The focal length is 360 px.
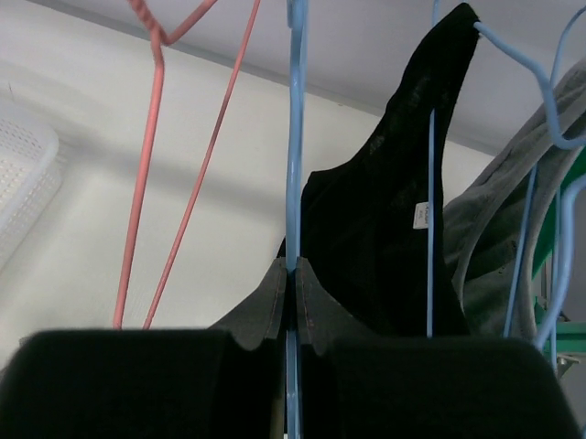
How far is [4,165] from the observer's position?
539mm

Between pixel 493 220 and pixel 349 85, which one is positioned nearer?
pixel 493 220

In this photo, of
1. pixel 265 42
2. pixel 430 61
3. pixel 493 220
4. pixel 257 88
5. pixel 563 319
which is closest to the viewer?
pixel 430 61

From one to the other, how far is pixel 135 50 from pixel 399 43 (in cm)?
45.7

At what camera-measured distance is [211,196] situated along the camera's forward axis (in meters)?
0.57

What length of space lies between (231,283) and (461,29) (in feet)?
1.37

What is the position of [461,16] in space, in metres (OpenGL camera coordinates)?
(0.114, 0.142, -0.240)

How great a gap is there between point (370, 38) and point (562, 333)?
1.611 feet

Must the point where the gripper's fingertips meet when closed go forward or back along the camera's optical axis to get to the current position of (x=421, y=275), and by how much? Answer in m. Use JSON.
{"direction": "forward", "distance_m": 0.120}

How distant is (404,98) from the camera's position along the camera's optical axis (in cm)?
28.9

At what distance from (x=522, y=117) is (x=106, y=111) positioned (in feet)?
2.27

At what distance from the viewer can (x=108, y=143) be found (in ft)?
1.89

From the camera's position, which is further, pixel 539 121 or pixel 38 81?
pixel 38 81

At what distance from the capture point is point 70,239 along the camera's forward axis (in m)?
0.52

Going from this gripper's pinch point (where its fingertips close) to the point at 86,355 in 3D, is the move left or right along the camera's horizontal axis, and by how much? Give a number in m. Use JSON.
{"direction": "left", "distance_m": 0.018}

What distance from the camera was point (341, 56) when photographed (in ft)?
1.91

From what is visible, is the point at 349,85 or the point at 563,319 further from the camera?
the point at 349,85

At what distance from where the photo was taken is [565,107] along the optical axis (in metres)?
0.25

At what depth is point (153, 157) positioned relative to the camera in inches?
22.69

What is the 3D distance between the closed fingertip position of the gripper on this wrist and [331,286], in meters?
0.28

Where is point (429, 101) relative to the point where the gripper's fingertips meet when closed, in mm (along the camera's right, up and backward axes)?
(104, 111, -119)

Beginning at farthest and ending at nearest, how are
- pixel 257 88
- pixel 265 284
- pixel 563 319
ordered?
1. pixel 257 88
2. pixel 563 319
3. pixel 265 284

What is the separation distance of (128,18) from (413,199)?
2.028 feet

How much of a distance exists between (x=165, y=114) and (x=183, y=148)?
0.239 feet

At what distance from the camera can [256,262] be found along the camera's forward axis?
0.54 m

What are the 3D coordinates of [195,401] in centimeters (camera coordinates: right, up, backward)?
(-0.8, -1.5, -3.0)

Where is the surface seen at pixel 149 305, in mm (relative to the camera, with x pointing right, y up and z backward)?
(-205, -116, -505)
